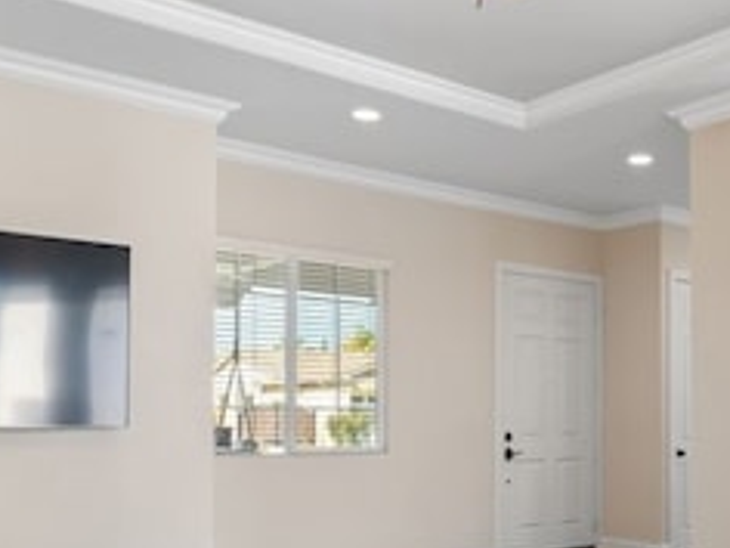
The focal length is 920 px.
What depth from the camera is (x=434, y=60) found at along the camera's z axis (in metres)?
5.08

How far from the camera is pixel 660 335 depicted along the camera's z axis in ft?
24.1

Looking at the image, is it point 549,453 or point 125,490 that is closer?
point 125,490

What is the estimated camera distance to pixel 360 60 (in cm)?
514

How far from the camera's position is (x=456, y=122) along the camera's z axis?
5693 mm

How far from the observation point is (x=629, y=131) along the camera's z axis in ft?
18.2

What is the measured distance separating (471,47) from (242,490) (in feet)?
10.4

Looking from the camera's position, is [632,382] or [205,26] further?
[632,382]

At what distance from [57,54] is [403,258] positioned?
2668 millimetres

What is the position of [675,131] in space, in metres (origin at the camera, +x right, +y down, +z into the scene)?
(1.86, -0.87, 5.45)

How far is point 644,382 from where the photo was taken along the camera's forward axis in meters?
7.37

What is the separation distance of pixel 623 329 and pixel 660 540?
1.83m

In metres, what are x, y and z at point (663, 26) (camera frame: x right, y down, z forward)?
(1.42, -1.18, 4.39)

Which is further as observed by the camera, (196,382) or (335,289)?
(335,289)

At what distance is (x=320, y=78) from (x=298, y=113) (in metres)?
0.64

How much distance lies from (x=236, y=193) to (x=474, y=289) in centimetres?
189

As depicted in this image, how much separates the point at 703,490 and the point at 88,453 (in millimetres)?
3224

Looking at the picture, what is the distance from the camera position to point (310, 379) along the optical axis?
662 cm

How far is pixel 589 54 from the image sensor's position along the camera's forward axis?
4791 mm

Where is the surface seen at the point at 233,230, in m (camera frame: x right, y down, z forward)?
(-0.78, -0.24, 6.50)

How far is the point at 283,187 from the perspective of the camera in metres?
6.70
